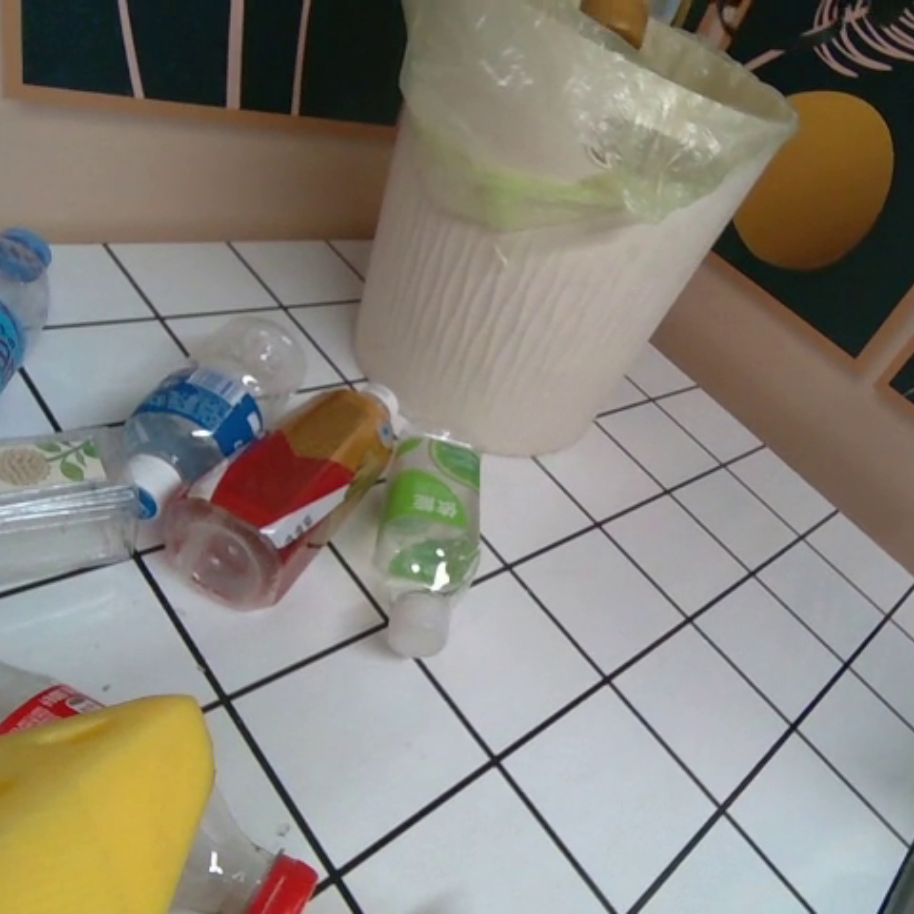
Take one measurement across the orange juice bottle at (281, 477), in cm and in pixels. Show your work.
Real size ≈ 6.5 cm
Edges: (250, 446), (335, 531)
Size in pixels = √((335 − 250)² + (531 − 446)²) = 120 px
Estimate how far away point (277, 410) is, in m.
0.518
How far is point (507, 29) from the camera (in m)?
0.387
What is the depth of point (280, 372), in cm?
52.6
